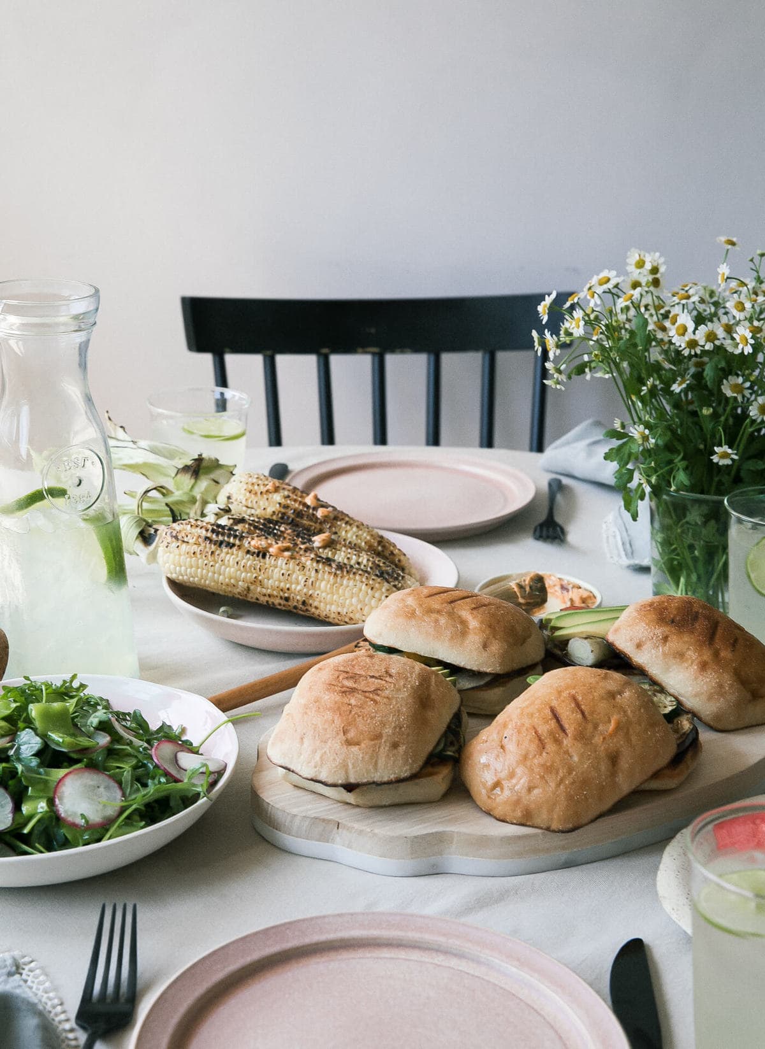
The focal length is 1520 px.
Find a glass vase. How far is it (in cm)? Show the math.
Location: (690, 546)
Opposite edges: (679, 492), (702, 600)
Apparent span = sqrt((702 - 679)^2 + (600 - 492)^2) = 110 px
Physical span: about 8.6 cm
Distance = focal length * physical span / apparent span = 1520 * 8.6 / 110 = 118.8 cm
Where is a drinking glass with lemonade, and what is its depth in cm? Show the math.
Location: (201, 421)
Opposite edges: (148, 405), (246, 434)
Apparent span = sqrt((246 - 148)^2 + (434 - 405)^2) = 102 px
Physical span: about 9.8 cm
Distance = focal length * physical span / apparent span = 1520 * 9.8 / 102 = 146.0 cm
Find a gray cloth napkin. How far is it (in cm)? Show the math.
Location: (602, 471)
Opposite edges: (569, 431), (644, 567)
Apparent span = sqrt((644 - 569)^2 + (567 - 431)^2) = 155 px
Physical span: about 15.7 cm
Distance = focal length * physical span / apparent span = 1520 * 15.7 / 155 = 154.0 cm
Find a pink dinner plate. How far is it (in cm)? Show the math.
Location: (420, 491)
Opposite edges: (287, 478), (531, 499)
Apparent span = sqrt((531 - 287)^2 + (499 - 478)^2) = 245 px
Physical span: about 24.6 cm
Distance = focal length * physical span / apparent span = 1520 * 24.6 / 245 = 152.6 cm
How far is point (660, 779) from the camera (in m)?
0.972
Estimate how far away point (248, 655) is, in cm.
120.0
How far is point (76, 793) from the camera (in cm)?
93.8
